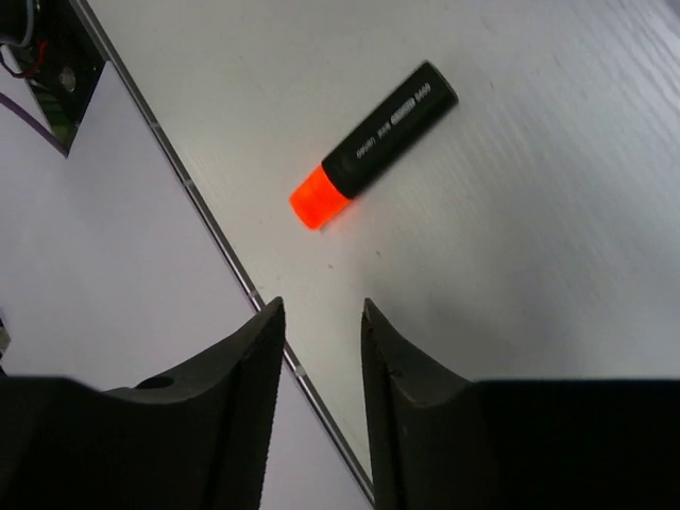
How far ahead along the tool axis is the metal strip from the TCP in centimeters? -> Roughly 2.9 cm.
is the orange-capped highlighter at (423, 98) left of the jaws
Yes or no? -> No.
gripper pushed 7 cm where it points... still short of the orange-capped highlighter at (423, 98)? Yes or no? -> Yes.
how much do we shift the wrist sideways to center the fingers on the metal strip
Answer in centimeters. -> Left: 1.5 cm.
